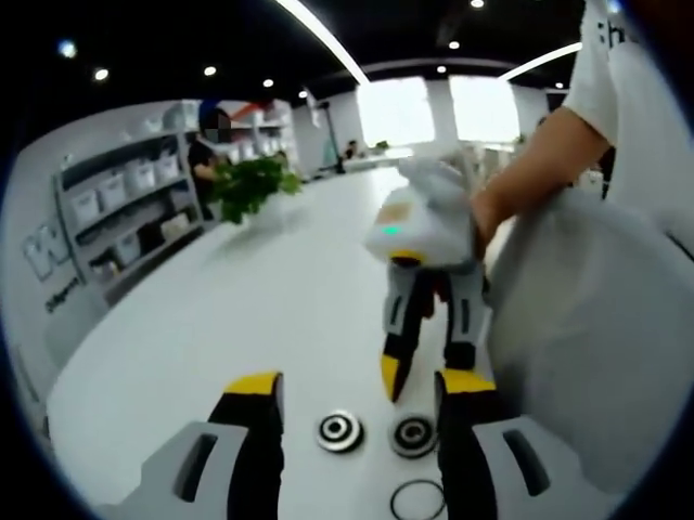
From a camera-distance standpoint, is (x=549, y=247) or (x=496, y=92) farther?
(x=496, y=92)

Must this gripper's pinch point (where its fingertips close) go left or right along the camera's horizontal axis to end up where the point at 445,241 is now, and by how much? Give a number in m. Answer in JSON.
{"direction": "right", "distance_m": 0.051}

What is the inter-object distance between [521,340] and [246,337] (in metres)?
0.382

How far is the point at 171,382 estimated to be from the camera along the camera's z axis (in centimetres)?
23.9

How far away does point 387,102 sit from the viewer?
3.990 m

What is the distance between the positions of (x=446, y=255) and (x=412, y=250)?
0.079 feet

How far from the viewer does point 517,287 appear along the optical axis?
0.795 feet

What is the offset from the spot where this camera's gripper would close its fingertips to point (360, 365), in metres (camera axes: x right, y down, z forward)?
(0.004, 0.055, 0.131)

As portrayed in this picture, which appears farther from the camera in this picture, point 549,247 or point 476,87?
point 476,87

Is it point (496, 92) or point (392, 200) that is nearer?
point (392, 200)

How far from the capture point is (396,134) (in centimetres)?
429.8

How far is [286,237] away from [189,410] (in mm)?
565

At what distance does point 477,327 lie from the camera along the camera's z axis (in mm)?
151

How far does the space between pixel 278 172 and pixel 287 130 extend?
4042 mm

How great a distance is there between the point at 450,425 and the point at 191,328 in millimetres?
464

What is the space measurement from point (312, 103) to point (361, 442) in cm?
240.7

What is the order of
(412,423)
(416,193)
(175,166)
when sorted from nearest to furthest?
(416,193) → (412,423) → (175,166)

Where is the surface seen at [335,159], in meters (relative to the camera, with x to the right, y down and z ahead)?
(-0.166, -0.976, 1.945)

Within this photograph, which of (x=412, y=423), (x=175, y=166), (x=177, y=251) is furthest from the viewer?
(x=177, y=251)

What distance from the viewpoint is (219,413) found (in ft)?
0.211

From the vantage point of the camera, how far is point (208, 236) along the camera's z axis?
100.8cm

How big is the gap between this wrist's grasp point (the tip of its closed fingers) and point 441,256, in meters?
0.088

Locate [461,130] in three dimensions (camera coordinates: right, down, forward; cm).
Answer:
(228.1, -288.5, 388.3)

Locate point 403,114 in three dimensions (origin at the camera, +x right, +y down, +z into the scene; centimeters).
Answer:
(106.5, -323.7, 404.6)

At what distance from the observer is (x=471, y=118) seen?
144.69 inches

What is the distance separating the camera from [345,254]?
506 millimetres

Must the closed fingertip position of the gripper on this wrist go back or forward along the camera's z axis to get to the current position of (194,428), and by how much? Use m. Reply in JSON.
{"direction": "back", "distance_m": 0.065}
